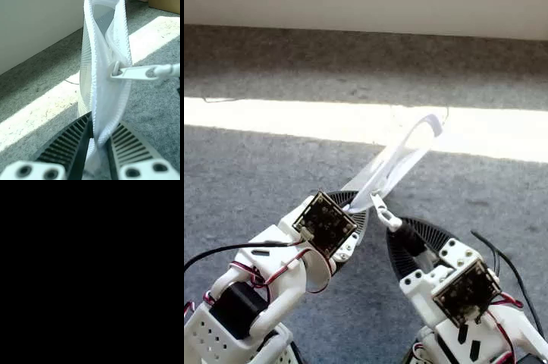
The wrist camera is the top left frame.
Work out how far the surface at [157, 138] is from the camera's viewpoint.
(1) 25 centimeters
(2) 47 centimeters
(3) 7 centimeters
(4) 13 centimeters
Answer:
1
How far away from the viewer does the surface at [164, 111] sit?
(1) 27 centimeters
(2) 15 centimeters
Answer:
1
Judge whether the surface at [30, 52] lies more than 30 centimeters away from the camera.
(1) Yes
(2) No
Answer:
1
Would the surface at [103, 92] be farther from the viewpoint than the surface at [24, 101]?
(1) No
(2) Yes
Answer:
1
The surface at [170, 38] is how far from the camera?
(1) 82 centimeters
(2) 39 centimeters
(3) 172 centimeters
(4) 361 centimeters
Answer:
2
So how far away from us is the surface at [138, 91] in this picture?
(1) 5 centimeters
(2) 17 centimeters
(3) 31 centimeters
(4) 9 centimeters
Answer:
3
